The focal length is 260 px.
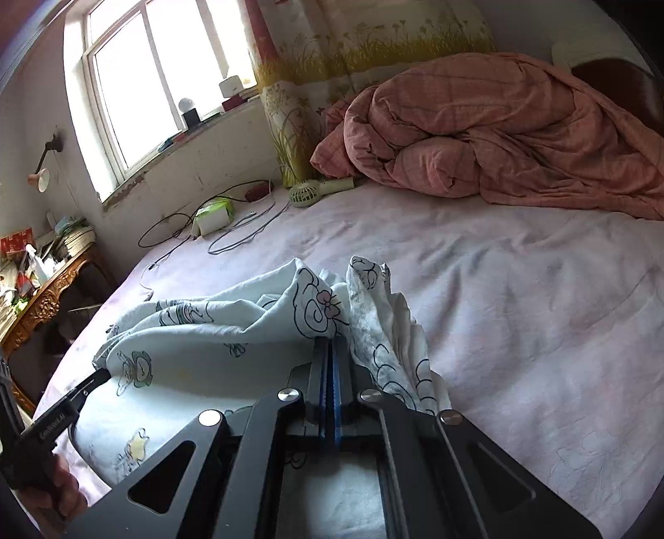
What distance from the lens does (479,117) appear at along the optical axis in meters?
0.34

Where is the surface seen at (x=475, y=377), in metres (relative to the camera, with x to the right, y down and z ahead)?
(0.099, 0.068, 0.147)

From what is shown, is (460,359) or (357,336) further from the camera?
(460,359)

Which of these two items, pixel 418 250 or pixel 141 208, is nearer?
pixel 418 250

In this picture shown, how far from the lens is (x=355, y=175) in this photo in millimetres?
556

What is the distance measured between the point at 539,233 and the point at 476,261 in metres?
0.11

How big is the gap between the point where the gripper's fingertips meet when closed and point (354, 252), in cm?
21.9

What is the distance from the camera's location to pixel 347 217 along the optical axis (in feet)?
1.45

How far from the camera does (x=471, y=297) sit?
8.06 inches

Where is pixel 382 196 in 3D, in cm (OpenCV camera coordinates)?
(9.8, -16.3, 47.0)

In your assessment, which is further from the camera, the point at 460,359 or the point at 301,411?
the point at 460,359

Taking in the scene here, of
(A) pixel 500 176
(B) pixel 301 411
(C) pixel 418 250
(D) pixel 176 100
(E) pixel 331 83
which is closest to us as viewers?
(B) pixel 301 411

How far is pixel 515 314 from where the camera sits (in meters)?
0.17

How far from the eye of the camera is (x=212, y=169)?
0.77 meters

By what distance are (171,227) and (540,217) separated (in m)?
1.13

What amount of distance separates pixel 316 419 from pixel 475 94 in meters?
0.57

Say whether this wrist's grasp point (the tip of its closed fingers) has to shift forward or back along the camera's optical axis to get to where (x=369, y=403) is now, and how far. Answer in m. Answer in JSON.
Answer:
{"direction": "back", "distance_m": 0.057}

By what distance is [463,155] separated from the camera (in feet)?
1.14

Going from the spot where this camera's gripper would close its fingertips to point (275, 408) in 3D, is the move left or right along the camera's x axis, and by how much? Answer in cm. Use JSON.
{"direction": "left", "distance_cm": 1.8}

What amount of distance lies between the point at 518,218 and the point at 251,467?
383mm

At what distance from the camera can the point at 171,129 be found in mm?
815

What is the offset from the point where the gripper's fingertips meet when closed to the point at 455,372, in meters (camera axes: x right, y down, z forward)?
(0.085, 0.028, 0.027)

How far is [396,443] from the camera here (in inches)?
2.17

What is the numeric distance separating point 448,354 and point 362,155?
37.1cm

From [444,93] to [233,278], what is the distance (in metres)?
0.53

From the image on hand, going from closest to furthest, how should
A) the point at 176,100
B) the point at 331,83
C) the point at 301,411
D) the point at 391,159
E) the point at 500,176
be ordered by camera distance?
1. the point at 301,411
2. the point at 500,176
3. the point at 391,159
4. the point at 331,83
5. the point at 176,100

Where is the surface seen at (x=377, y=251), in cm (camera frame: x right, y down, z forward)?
(5.8, -3.7, 31.9)
